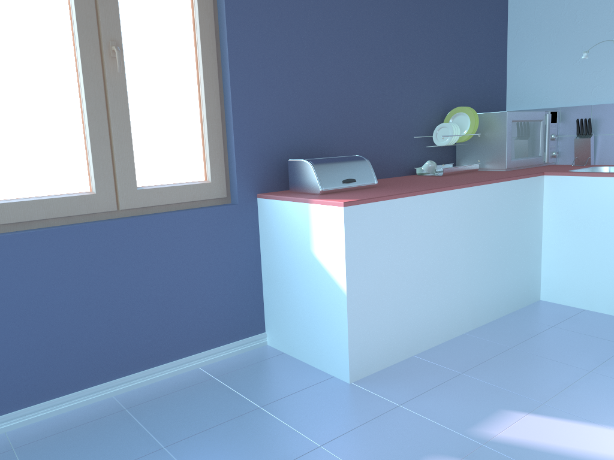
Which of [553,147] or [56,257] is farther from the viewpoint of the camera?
[553,147]

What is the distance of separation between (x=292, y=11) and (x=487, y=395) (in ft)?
6.25

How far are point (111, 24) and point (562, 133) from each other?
2.81m

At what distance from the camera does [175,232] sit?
7.46 ft

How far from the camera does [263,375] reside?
2295mm

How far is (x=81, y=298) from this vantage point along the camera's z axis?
2056 mm

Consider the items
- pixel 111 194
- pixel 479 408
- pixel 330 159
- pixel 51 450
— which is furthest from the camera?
pixel 330 159

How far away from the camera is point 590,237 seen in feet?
9.34

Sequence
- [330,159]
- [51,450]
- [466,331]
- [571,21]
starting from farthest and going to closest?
[571,21], [466,331], [330,159], [51,450]

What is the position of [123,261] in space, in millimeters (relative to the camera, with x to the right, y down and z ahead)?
(-741, 127, 2143)

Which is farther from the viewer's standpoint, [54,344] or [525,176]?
[525,176]

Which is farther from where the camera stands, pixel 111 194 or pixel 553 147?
pixel 553 147

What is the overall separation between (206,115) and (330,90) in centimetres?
71

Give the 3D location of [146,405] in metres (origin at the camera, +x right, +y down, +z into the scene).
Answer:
(-0.63, 0.69, 2.08)

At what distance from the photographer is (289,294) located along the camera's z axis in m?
2.42

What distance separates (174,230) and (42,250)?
52 cm

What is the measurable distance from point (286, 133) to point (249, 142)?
0.22 m

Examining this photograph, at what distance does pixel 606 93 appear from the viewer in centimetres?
324

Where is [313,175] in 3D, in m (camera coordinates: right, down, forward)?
(0.03, -0.24, 2.36)

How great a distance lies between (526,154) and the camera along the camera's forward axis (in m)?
3.30

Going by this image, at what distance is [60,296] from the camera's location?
6.58ft

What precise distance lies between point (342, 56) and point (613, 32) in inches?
67.4

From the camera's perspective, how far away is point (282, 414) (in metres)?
1.96
